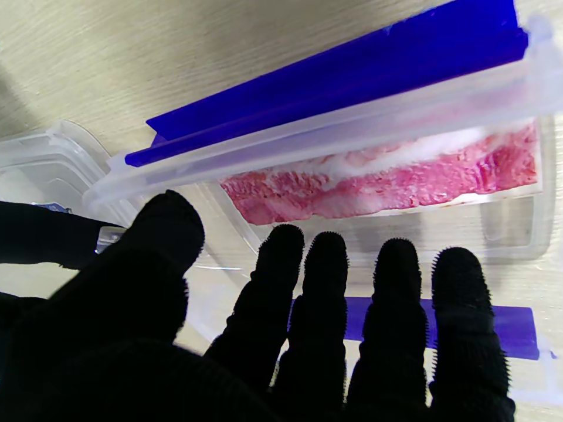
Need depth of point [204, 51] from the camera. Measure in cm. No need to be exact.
Approx. 14 cm.
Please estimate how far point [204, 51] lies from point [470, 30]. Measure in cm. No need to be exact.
Approx. 10 cm.
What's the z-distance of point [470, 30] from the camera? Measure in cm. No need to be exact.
Approx. 11 cm.
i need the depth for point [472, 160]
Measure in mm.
Approx. 133 mm.
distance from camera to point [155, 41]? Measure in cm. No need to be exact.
Approx. 15 cm.
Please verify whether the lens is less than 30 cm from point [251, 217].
Yes.
